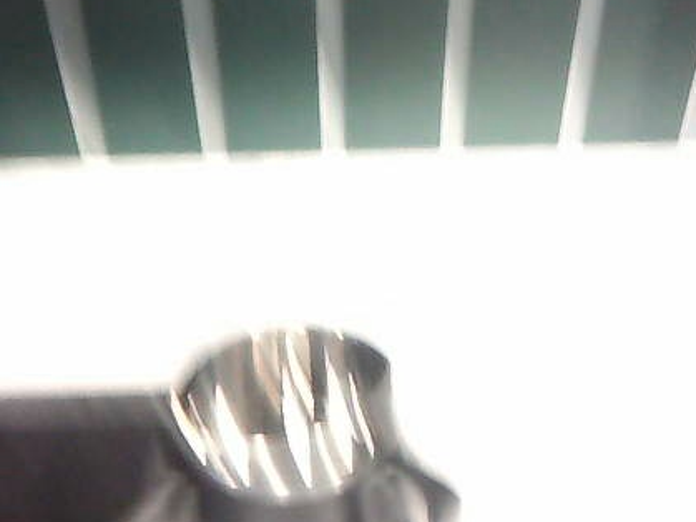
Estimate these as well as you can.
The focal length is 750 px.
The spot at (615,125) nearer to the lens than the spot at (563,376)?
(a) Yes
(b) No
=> (b)
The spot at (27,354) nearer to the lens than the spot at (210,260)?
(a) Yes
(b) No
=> (a)
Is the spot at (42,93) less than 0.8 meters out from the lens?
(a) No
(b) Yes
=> (b)
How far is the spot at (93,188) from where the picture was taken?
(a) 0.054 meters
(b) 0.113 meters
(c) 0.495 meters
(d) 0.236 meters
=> (c)
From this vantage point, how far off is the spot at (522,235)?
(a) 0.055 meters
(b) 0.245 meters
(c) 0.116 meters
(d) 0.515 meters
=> (d)
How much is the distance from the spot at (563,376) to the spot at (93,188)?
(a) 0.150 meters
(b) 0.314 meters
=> (b)
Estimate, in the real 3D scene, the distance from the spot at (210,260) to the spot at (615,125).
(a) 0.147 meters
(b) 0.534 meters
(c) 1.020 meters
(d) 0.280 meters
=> (d)
